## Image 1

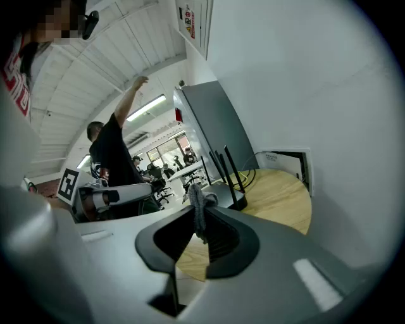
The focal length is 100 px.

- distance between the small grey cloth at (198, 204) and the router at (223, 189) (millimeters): 338
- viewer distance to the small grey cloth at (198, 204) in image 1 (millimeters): 102
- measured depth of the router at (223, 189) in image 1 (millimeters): 412
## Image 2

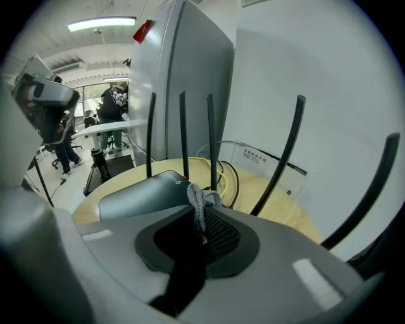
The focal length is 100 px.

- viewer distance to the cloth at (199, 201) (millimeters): 102
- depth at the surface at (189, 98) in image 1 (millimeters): 671
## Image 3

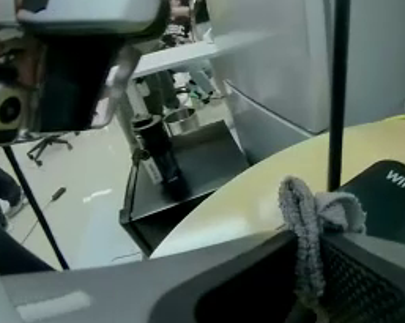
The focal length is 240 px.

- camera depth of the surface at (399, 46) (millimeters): 322
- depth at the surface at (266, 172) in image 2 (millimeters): 311
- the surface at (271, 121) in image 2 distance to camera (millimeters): 284
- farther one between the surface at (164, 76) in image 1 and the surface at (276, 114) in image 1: surface at (164, 76) in image 1
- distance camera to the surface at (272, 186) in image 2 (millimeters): 103
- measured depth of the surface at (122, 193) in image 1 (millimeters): 129
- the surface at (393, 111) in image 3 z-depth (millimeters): 403
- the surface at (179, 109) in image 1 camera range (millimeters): 791
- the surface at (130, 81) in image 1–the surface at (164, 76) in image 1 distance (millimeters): 863
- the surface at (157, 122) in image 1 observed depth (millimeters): 3458
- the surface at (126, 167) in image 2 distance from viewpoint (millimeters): 602
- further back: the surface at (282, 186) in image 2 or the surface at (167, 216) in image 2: surface at (282, 186) in image 2
